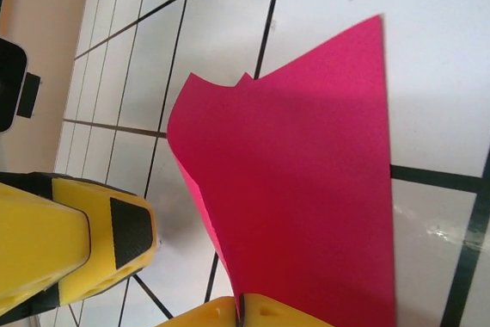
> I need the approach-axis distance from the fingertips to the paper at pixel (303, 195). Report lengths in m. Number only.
0.039
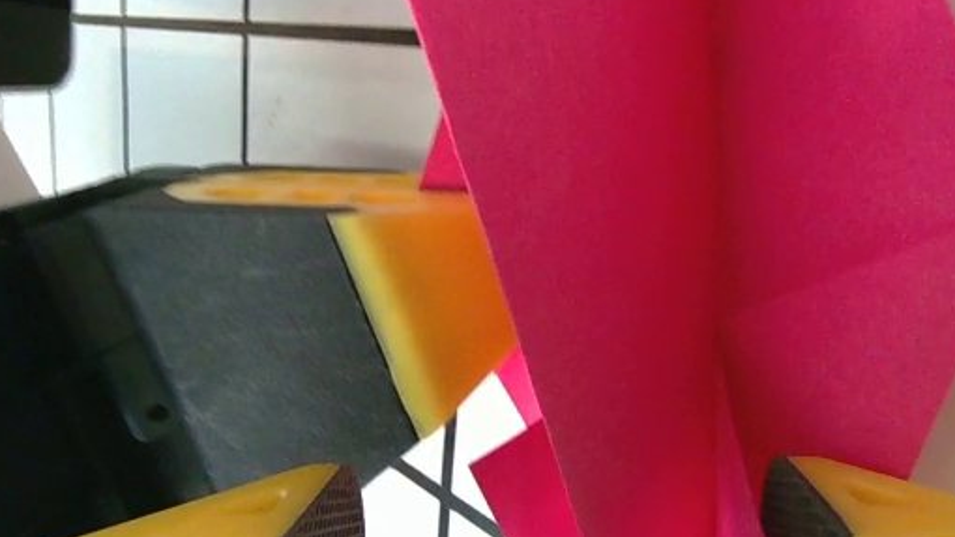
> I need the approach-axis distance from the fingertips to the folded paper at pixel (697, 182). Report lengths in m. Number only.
0.023
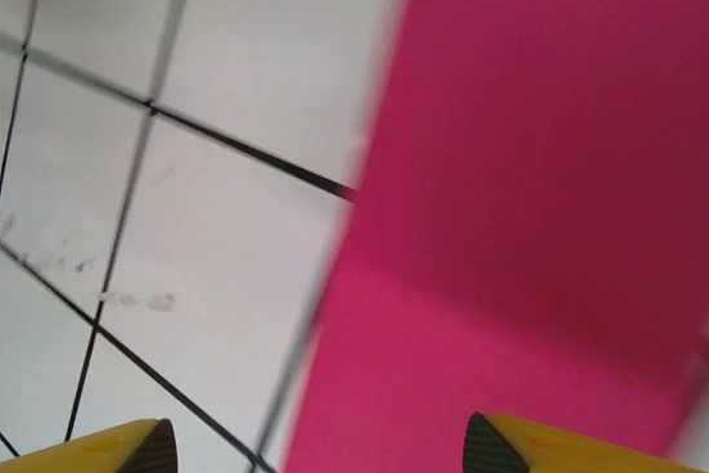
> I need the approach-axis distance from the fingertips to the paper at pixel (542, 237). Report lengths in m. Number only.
0.049
